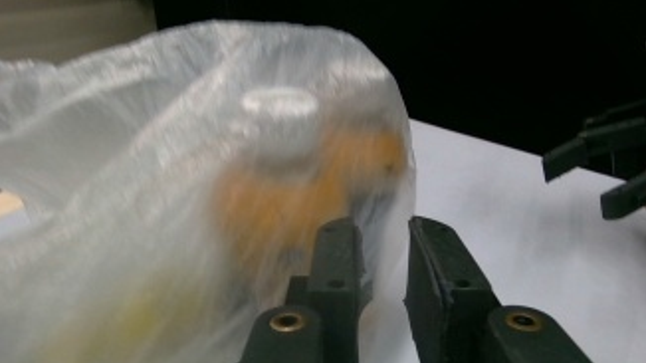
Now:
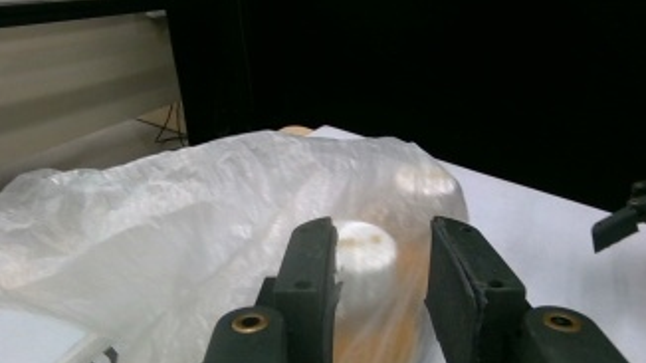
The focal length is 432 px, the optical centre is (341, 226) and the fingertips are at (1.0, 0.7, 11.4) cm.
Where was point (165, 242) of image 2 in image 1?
[114, 117]
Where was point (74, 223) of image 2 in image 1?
[28, 105]
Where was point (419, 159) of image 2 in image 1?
[351, 46]
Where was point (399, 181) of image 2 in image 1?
[329, 61]
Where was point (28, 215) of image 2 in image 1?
out of view
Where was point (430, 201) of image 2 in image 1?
[359, 79]
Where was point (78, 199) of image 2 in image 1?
[32, 86]
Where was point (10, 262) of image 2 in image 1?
out of view
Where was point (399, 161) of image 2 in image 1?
[331, 42]
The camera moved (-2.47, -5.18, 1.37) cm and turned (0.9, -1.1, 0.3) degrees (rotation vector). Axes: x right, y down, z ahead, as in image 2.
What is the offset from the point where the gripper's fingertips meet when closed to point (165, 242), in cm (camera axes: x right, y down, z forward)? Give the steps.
Match in image 1: (114, 117)
Lens distortion: small
Without the rotation = (114, 117) rotated by (-0.9, 1.1, -0.3) degrees = (125, 126)
Shift in y = 126 - 242 = -116 px
Pixels from centre = 126 - 226 = -100 px
Depth = (focal length × move down - pixels from centre × move ahead) / shift = (432 × (-5.18) - (-100) × 1.37) / (-116) = (-2237.76 - (-137)) / (-116) = -2100.76 / (-116) = 18.1 cm
Right of the camera = (x - centre x) × depth / focal length = (165 - 341) × 18.1 / 432 = -7.4 cm
Down from the camera = (y - centre y) × depth / focal length = (242 - 226) × 18.1 / 432 = 0.7 cm
From the fingertips = (right, down, depth) - fingertips = (-7.4, 0.7, 18.1) - (1.0, 0.7, 11.4) = (-8.4, 0.0, 6.7) cm
If I closed now, would that point be between the fingertips? no
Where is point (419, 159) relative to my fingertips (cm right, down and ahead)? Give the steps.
Match in image 1: (351, 46)
Lens distortion: small
Without the rotation = (351, 46) rotated by (-0.9, 1.1, -0.3) degrees = (358, 54)
Shift in y = 54 - 159 = -105 px
Pixels from centre = 54 - 226 = -172 px
Depth = (focal length × move down - pixels from centre × move ahead) / shift = (432 × (-5.18) - (-172) × 1.37) / (-105) = (-2237.76 - (-235.64)) / (-105) = -2002.12 / (-105) = 19.1 cm
Right of the camera = (x - centre x) × depth / focal length = (419 - 341) × 19.1 / 432 = 3.4 cm
Down from the camera = (y - centre y) × depth / focal length = (159 - 226) × 19.1 / 432 = -3.0 cm
From the fingertips = (right, down, depth) - fingertips = (3.4, -3.0, 19.1) - (1.0, 0.7, 11.4) = (2.4, -3.7, 7.7) cm
If I closed now, would that point be between the fingertips? no
